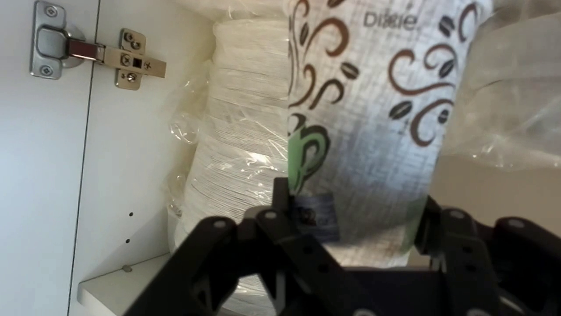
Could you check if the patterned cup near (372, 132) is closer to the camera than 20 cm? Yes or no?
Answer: Yes.
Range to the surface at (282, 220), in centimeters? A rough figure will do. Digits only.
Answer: 12
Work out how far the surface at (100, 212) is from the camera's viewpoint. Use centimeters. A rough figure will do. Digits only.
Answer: 32
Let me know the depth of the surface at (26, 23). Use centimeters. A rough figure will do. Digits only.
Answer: 24
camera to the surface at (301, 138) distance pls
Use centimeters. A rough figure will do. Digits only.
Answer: 13
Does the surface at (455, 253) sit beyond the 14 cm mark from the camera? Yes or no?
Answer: No.
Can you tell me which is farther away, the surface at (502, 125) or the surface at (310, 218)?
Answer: surface at (502, 125)
